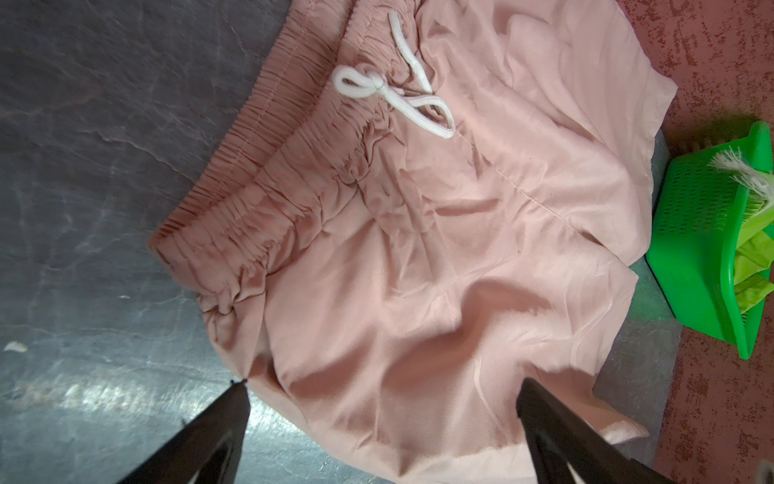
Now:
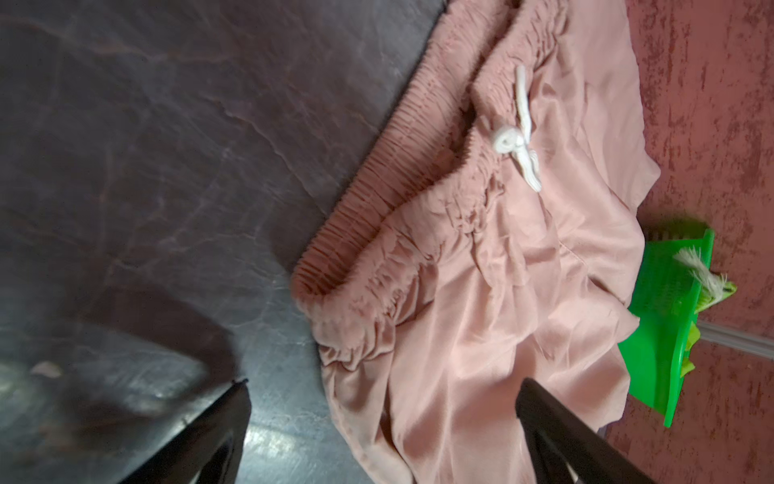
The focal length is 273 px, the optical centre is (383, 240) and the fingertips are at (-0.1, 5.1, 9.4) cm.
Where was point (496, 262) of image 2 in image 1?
[397, 212]
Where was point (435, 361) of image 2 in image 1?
[338, 311]
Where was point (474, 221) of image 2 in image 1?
[350, 170]
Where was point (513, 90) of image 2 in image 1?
[391, 38]
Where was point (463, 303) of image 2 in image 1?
[368, 255]
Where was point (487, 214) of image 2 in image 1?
[369, 162]
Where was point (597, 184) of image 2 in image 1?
[535, 118]
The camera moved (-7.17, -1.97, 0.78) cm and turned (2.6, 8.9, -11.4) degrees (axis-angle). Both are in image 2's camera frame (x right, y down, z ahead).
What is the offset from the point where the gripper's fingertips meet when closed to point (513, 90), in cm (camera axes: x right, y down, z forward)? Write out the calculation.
In image 1: (391, 38)
Lens distortion: small
With the camera's turn undone = (391, 38) rotated by (-2.6, -8.9, 11.4) degrees = (386, 58)
Shift in x = 386 - 513 = -127 px
Pixels from centre = 386 - 383 = 3 px
Depth = (focal length * move right - pixels from centre * move ahead) / shift = (273 * (-7.17) - 3 * 0.78) / (-127) = (-1957.41 - 2.34) / (-127) = -1959.75 / (-127) = 15.4 cm
Right of the camera ~ 7.3 cm
Down from the camera ~ -7.9 cm
From the fingertips = (right, down, depth) - fingertips = (7.3, -7.9, 15.4) - (-0.1, 5.1, 9.4) = (7.4, -13.0, 6.0) cm
Between the fingers? no
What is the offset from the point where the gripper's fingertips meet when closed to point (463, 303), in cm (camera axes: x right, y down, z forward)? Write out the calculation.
In image 1: (368, 255)
Lens distortion: small
With the camera's turn undone = (368, 255) rotated by (-2.6, -8.9, 11.4) degrees = (321, 260)
Shift in x = 321 - 463 = -142 px
Pixels from centre = 321 - 383 = -62 px
Depth = (focal length * move right - pixels from centre * move ahead) / shift = (273 * (-7.17) - (-62) * 0.78) / (-142) = (-1957.41 - (-48.36)) / (-142) = -1909.05 / (-142) = 13.4 cm
Right of the camera ~ 4.0 cm
Down from the camera ~ 2.9 cm
From the fingertips = (right, down, depth) - fingertips = (4.0, 2.9, 13.4) - (-0.1, 5.1, 9.4) = (4.1, -2.2, 4.0) cm
Between the fingers? no
